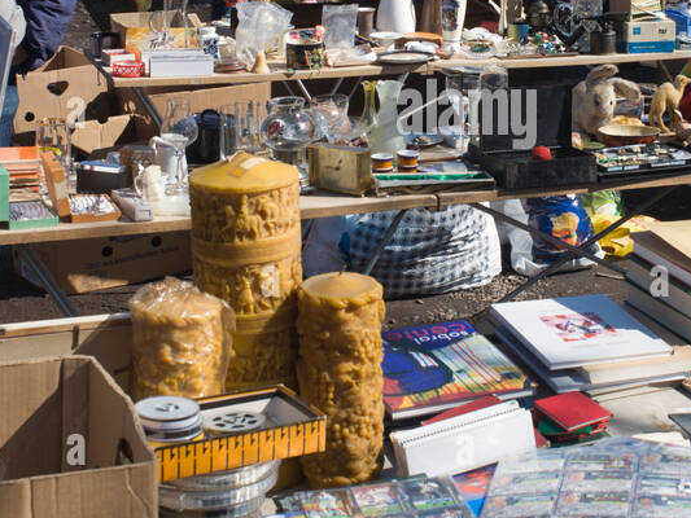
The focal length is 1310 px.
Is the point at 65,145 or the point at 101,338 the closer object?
the point at 101,338

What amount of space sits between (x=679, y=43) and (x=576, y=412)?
3.47 metres

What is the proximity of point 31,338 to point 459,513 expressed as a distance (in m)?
0.87

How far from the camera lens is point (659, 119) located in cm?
465

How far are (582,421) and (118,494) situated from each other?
1.08 metres

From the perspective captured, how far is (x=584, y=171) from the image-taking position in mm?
4091

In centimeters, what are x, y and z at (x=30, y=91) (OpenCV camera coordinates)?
(-121, -65, 515)

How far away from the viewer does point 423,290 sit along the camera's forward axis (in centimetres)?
538

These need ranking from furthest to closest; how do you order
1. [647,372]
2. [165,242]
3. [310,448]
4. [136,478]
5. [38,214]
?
1. [165,242]
2. [38,214]
3. [647,372]
4. [310,448]
5. [136,478]

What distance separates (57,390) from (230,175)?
19.9 inches

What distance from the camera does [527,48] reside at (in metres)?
5.88

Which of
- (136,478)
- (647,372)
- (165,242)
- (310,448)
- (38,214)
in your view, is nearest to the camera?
(136,478)

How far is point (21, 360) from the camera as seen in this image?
243cm

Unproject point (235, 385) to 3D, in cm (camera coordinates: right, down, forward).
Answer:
(-21, 24, 255)

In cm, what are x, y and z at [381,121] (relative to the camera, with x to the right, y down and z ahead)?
(12, -46, 431)

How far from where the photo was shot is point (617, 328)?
3031mm

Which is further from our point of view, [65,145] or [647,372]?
[65,145]

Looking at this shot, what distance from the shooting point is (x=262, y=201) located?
250 cm

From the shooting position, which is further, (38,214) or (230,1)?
(230,1)

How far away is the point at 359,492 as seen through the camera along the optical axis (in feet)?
7.90

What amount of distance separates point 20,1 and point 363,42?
1927 mm

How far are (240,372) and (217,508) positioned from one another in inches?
15.8

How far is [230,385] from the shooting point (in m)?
2.55
